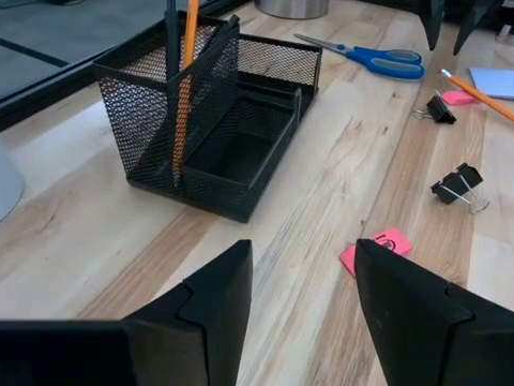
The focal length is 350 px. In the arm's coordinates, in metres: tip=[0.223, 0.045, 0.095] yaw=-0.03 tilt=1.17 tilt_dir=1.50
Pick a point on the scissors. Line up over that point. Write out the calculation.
Scissors: pixel (394, 63)
Going straight down, the gripper lands at: (273, 380)
Gap right in the picture ≈ 0.148 m
Gap up in the picture ≈ 0.367 m
Picture right, in the arm's axes = (cos(yaw), sin(yaw)) = (cos(-0.03), sin(-0.03)) = (1.000, -0.030)
Picture up, in the arm's axes = (-sin(yaw), cos(yaw)) = (0.030, 1.000)
Move = gap right × picture right + gap up × picture up = 0.148 × (1.000, -0.030) + 0.367 × (0.030, 1.000) = (0.159, 0.363) m
New position = tip + move = (0.223, 0.045) + (0.159, 0.363) = (0.382, 0.408) m
Distance to move = √(0.159² + 0.363²) = 0.396 m
Lined up already (within 0.02 m)? 0.396 ≥ 0.02, so no
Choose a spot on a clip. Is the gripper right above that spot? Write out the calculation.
Clip: pixel (460, 180)
Going straight down, the gripper lands at: (273, 380)
Gap right in the picture ≈ 0.144 m
Gap up in the picture ≈ 0.139 m
Picture right, in the arm's axes = (cos(yaw), sin(yaw)) = (cos(-0.03), sin(-0.03)) = (1.000, -0.030)
Picture up, in the arm's axes = (-sin(yaw), cos(yaw)) = (0.030, 1.000)
Move = gap right × picture right + gap up × picture up = 0.144 × (1.000, -0.030) + 0.139 × (0.030, 1.000) = (0.148, 0.135) m
New position = tip + move = (0.223, 0.045) + (0.148, 0.135) = (0.371, 0.180) m
Distance to move = √(0.148² + 0.135²) = 0.200 m
Lined up (within 0.02 m)? 0.200 ≥ 0.02, so no
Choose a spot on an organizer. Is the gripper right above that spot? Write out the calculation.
Organizer: pixel (252, 75)
Going straight down, the gripper lands at: (273, 380)
Gap right in the picture ≈ -0.029 m
Gap up in the picture ≈ 0.318 m
Picture right, in the arm's axes = (cos(yaw), sin(yaw)) = (cos(-0.03), sin(-0.03)) = (1.000, -0.030)
Picture up, in the arm's axes = (-sin(yaw), cos(yaw)) = (0.030, 1.000)
Move = gap right × picture right + gap up × picture up = -0.029 × (1.000, -0.030) + 0.318 × (0.030, 1.000) = (-0.019, 0.319) m
New position = tip + move = (0.223, 0.045) + (-0.019, 0.319) = (0.204, 0.364) m
Distance to move = √((-0.019)² + 0.319²) = 0.320 m
Lined up (within 0.02 m)? 0.320 ≥ 0.02, so no
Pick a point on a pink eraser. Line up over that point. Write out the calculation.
Pink eraser: pixel (456, 97)
Going straight down, the gripper lands at: (273, 380)
Gap right in the picture ≈ 0.212 m
Gap up in the picture ≈ 0.309 m
Picture right, in the arm's axes = (cos(yaw), sin(yaw)) = (cos(-0.03), sin(-0.03)) = (1.000, -0.030)
Picture up, in the arm's axes = (-sin(yaw), cos(yaw)) = (0.030, 1.000)
Move = gap right × picture right + gap up × picture up = 0.212 × (1.000, -0.030) + 0.309 × (0.030, 1.000) = (0.221, 0.303) m
New position = tip + move = (0.223, 0.045) + (0.221, 0.303) = (0.444, 0.348) m
Distance to move = √(0.221² + 0.303²) = 0.375 m
Lined up already (within 0.02 m)? 0.375 ≥ 0.02, so no
